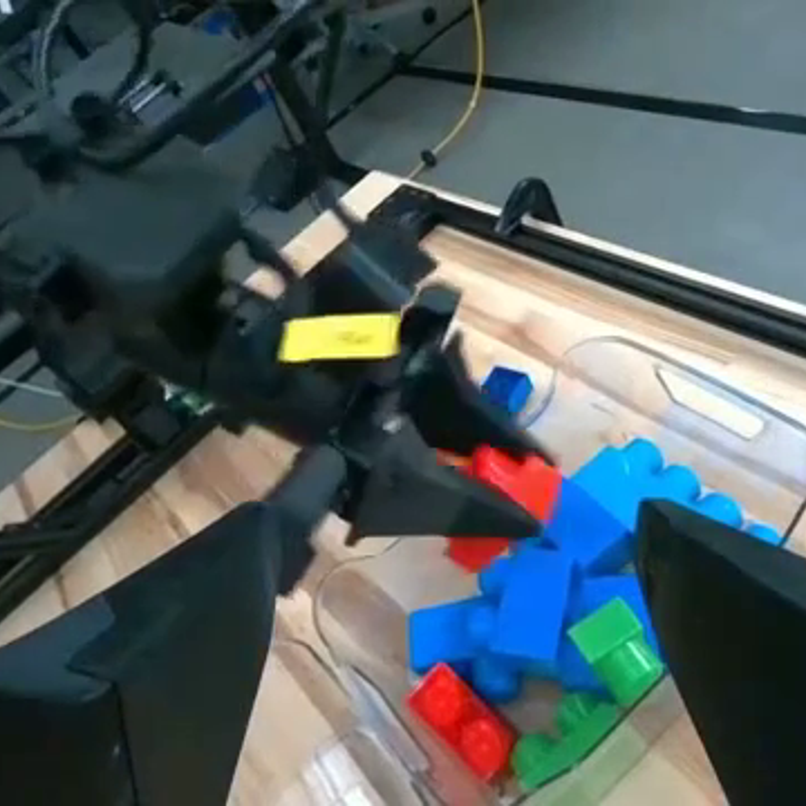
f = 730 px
If the end effector should aim straight at the small blue block seen at (525, 641), what in-plane move is needed? Use a full sentence.
Answer: Before approaching the small blue block seen at (525, 641), the arm must first move 2.3 inches to the right and 8.0 inches down.
Compute the distance between the fingertips and the red block seen at (455, 713). Use a full sentence.
Answer: The gap from the gripper tips to the red block seen at (455, 713) is around 12.9 inches.
Would the small blue block seen at (525, 641) remain out ahead of the end effector after it moves 4.4 inches forward?
Answer: Yes.
how far is the big blue block seen at (451, 628) in front of gripper along the direction its pointing
Use a full sentence.
Answer: The approach-axis offset between the TCP and the big blue block seen at (451, 628) is 10.9 inches.
